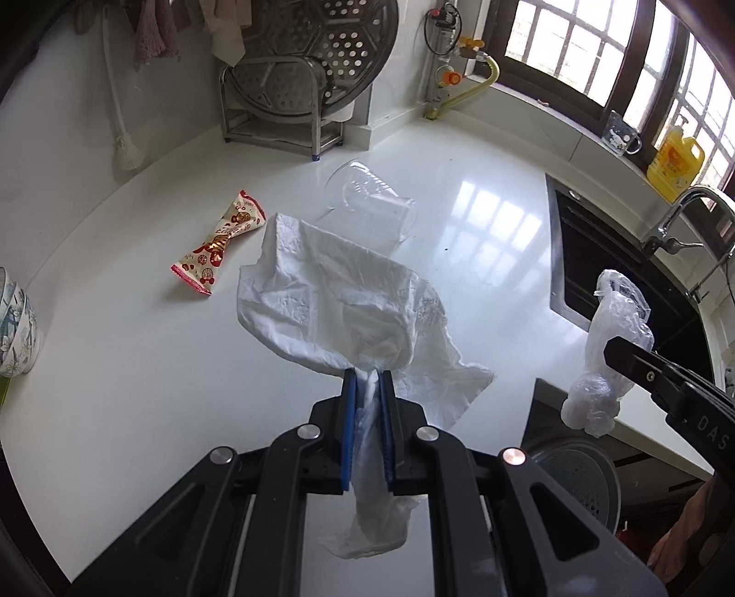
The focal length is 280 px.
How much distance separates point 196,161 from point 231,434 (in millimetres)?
453

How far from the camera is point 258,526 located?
41mm

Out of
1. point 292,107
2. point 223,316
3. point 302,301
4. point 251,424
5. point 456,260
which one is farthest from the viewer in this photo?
point 292,107

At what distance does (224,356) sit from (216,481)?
0.175m

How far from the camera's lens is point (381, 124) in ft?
1.363

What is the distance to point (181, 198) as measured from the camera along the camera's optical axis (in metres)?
0.318

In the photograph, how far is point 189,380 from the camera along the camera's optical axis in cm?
19.2

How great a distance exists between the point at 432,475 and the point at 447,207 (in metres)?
0.351

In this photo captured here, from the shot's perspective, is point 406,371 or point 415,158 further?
point 415,158

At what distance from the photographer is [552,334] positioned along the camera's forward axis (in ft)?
0.843

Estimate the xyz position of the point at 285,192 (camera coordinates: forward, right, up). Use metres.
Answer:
(0.334, -0.107, 0.150)

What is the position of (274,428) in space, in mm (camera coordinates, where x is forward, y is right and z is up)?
(184, -68, -88)

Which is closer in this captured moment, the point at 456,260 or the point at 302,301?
the point at 302,301

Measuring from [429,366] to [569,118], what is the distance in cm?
82.8

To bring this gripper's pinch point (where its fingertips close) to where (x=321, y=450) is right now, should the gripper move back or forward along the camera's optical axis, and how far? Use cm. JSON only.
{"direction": "back", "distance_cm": 5.7}

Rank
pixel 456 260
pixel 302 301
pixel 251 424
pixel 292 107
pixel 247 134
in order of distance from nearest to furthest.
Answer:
1. pixel 302 301
2. pixel 251 424
3. pixel 456 260
4. pixel 292 107
5. pixel 247 134

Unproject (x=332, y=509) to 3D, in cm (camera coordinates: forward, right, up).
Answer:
(15.6, -2.4, -13.9)

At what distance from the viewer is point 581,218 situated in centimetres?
47.8

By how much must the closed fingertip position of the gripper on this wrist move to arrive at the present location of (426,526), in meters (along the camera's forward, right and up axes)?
(0.022, 0.043, -0.122)

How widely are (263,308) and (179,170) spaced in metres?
0.441

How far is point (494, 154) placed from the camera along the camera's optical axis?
1.651 ft

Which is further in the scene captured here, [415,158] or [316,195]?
[415,158]

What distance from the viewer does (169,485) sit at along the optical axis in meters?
0.142

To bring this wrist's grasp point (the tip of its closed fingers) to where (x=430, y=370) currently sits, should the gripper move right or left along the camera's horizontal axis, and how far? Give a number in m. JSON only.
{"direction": "right", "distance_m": 0.029}

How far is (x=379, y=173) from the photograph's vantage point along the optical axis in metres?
0.381

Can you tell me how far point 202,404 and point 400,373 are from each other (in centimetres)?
16.3

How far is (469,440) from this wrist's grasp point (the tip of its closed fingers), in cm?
12.2
